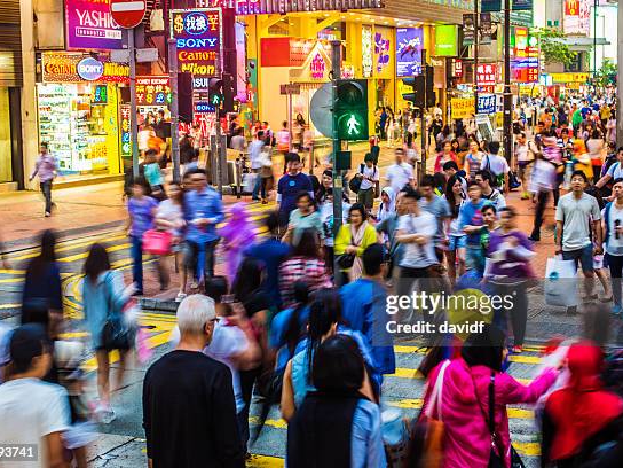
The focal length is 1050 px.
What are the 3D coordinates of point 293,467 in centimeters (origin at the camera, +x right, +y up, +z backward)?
(-8, -100, -451)

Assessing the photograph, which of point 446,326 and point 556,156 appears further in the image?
point 556,156

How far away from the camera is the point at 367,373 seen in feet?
16.8

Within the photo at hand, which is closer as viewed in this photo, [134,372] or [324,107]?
[134,372]

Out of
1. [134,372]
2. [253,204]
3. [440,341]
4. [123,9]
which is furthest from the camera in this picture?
[253,204]

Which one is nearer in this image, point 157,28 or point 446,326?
point 446,326

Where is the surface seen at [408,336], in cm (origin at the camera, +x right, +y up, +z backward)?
(107, -113, -1158)

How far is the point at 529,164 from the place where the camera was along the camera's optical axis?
28232mm

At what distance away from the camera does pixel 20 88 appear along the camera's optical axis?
28701 millimetres

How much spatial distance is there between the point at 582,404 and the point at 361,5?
2598 cm

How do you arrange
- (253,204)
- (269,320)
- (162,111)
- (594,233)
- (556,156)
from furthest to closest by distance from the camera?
(162,111), (253,204), (556,156), (594,233), (269,320)

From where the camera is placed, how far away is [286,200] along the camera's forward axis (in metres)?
14.9

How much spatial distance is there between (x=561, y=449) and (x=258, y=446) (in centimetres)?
340

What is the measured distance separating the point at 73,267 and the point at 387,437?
11851 mm

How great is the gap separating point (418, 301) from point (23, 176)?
19860 millimetres

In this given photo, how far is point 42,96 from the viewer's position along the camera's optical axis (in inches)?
1145

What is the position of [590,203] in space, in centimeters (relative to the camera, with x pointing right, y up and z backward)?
(326, 36, -1231)

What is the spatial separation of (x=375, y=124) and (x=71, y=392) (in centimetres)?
4586

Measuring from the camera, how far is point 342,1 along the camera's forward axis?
3035cm

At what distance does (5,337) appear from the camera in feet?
22.2

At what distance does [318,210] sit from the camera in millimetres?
12805

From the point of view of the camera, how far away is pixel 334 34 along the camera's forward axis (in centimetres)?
5000

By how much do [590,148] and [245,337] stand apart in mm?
16925
